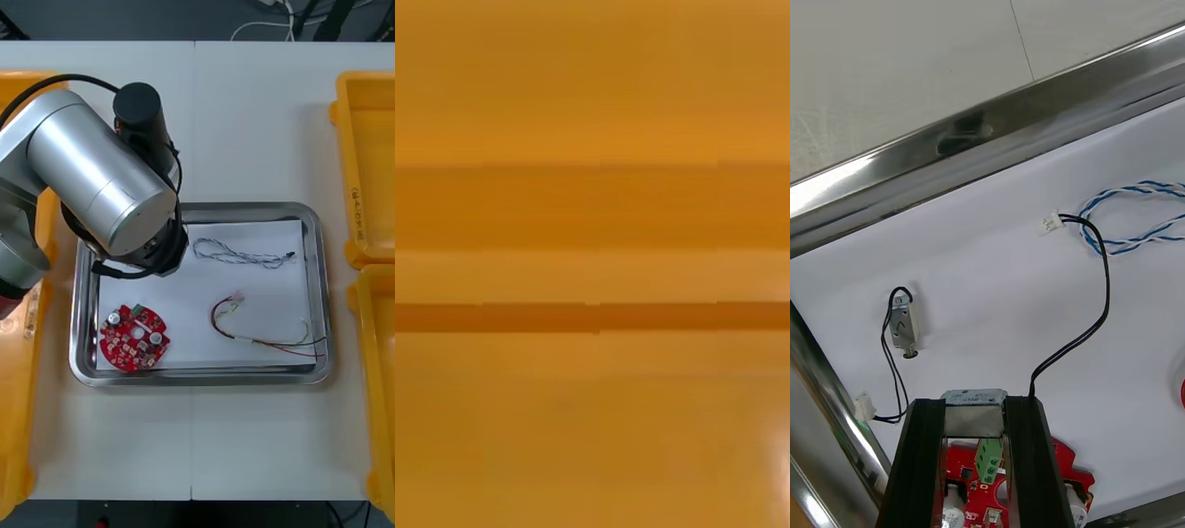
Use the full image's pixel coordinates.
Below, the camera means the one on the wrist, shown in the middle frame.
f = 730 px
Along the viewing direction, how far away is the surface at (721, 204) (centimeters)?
21.4 cm

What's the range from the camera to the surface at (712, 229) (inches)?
7.7 in

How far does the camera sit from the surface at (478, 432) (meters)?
0.280 m

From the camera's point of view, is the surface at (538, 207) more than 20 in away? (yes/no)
no

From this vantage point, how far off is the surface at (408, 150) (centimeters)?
23.6 cm

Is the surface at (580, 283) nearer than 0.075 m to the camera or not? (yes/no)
no

